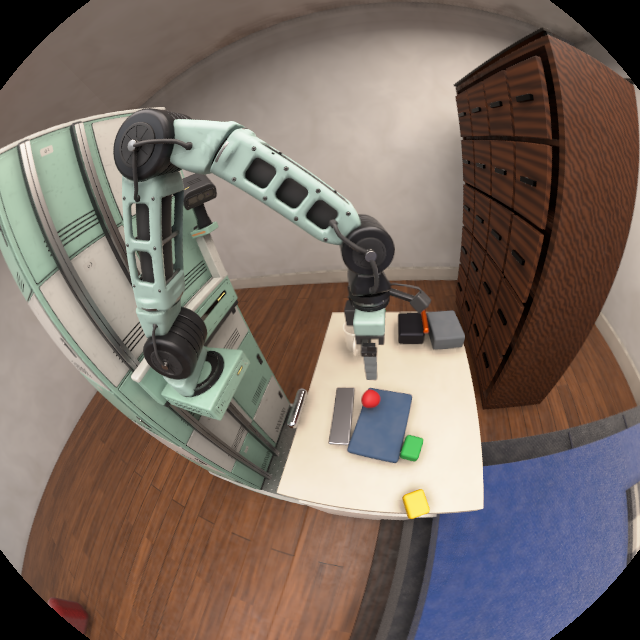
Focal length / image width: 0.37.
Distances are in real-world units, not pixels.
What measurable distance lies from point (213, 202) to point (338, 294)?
5.938 ft

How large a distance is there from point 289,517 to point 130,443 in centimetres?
157.9

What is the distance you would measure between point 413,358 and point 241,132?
0.724 meters

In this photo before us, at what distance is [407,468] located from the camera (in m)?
0.461

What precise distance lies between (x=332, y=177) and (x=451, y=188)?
112.0cm

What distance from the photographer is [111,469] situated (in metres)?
1.202

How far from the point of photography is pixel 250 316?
2.499 meters

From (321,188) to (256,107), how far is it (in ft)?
7.701

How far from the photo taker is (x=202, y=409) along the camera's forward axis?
42.8 cm

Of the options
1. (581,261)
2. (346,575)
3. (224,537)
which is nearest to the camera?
(581,261)

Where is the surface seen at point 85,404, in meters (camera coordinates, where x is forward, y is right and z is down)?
(1.806, -2.966, 1.069)

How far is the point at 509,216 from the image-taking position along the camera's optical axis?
75.9cm

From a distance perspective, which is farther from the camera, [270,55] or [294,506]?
[270,55]

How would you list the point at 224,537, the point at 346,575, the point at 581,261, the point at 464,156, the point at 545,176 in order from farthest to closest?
the point at 464,156 → the point at 224,537 → the point at 346,575 → the point at 581,261 → the point at 545,176

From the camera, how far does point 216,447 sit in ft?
2.357

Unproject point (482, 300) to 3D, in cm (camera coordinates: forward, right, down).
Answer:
(123.1, 100.8, -12.1)

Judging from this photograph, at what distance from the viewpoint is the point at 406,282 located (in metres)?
2.400

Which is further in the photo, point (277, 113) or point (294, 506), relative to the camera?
point (277, 113)

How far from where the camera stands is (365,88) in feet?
4.244

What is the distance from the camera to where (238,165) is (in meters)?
0.224

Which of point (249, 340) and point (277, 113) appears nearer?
point (249, 340)

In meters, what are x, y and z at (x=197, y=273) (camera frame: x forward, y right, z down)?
(0.677, -0.390, -0.148)

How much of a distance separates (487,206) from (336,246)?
64.45 inches
